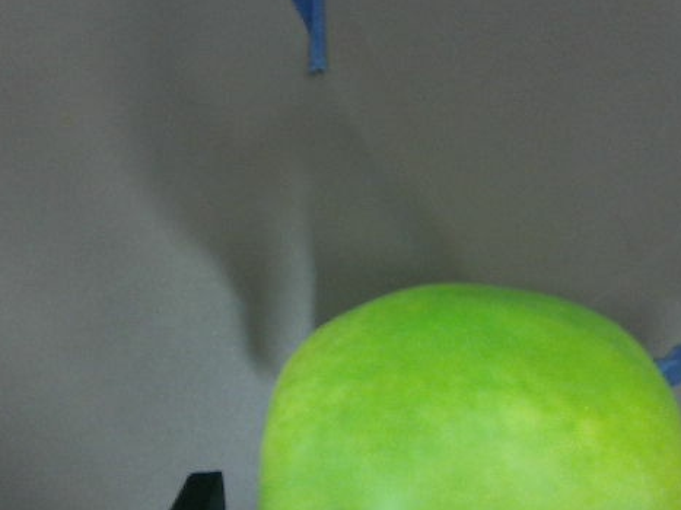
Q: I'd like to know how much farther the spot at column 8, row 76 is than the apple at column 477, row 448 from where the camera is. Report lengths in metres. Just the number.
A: 0.023
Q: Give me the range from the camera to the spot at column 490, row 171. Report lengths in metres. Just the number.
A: 0.144
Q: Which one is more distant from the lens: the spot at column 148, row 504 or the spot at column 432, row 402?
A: spot at column 148, row 504
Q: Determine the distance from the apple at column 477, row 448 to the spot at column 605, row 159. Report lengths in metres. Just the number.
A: 0.066
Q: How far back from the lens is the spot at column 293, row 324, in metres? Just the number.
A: 0.164
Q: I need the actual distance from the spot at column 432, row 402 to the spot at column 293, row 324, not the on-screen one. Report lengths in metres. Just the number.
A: 0.045
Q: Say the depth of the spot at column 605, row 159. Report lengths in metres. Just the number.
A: 0.140
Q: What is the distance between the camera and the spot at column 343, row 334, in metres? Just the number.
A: 0.149
